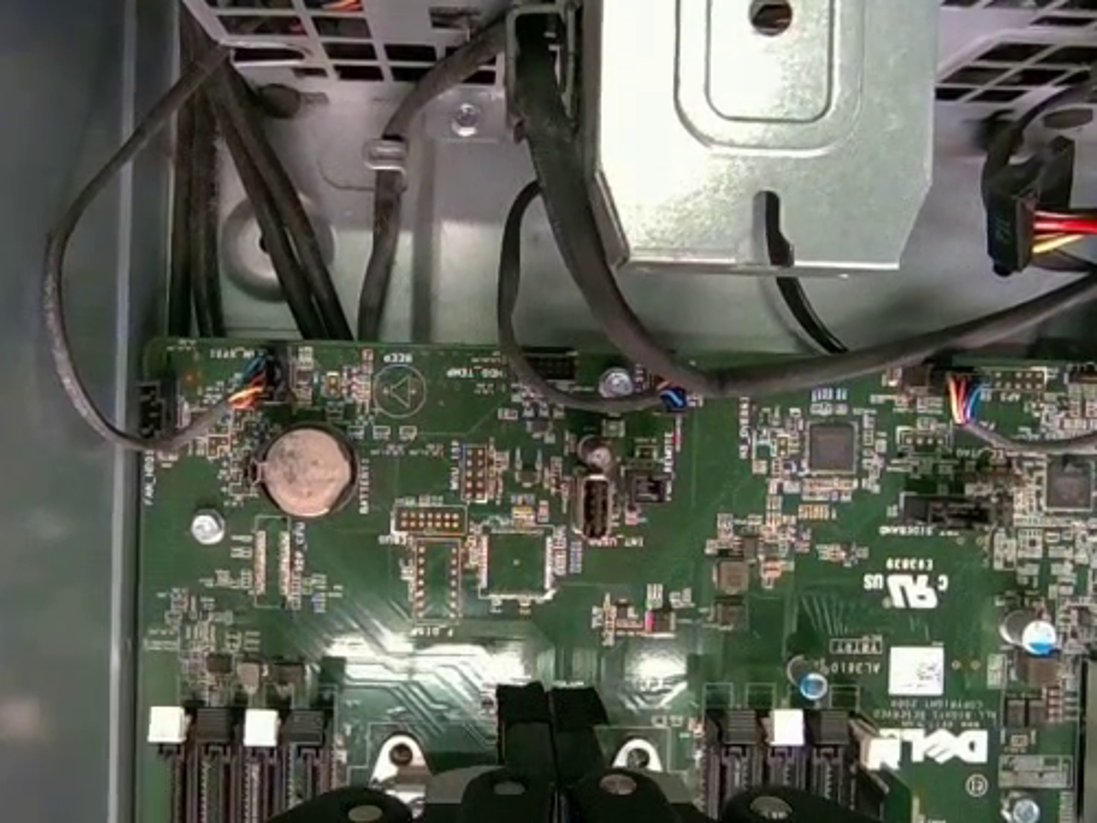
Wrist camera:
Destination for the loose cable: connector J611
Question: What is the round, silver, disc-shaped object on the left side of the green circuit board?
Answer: It is a coin cell battery.

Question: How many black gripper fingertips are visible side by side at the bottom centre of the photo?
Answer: There are two black gripper fingertips.

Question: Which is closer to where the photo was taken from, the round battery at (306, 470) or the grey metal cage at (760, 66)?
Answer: The grey metal cage

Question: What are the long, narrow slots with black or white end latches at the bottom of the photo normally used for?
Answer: Holding computer memory modules

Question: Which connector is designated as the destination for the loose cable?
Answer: The designated destination is connector J611.

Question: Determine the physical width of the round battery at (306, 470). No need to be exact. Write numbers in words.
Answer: Two centimetres

